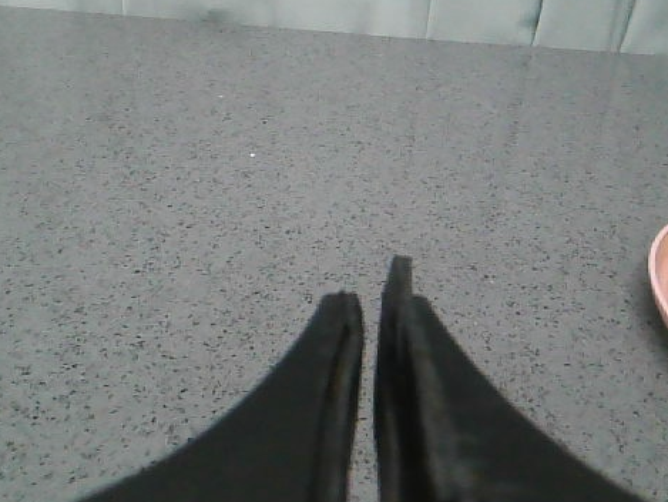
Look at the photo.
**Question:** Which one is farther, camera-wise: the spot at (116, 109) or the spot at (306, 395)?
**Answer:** the spot at (116, 109)

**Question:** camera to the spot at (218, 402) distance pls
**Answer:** 324 millimeters

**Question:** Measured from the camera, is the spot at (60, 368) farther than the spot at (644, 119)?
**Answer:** no

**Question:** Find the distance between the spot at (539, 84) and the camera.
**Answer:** 642 millimeters

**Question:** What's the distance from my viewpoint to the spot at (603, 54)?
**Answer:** 715 millimeters

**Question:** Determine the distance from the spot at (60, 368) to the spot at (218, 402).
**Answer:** 77 millimeters

